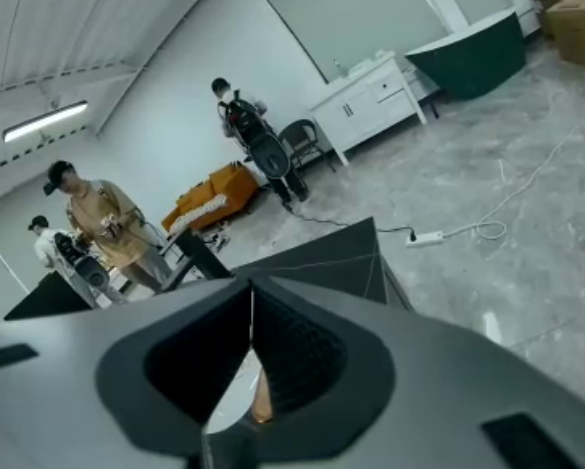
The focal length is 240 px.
Give an estimate of the distance between the spot at pixel (424, 289) and the green tub @ (471, 60). Answer: Approx. 208 cm
What depth does the camera see the green tub @ (471, 60) at? Answer: Approx. 162 cm
Report the depth value at the white cabinet @ (374, 102). Answer: Approx. 216 cm
How far off is the spot at pixel (145, 52) from whoever took this picture? Answer: Approx. 237 cm
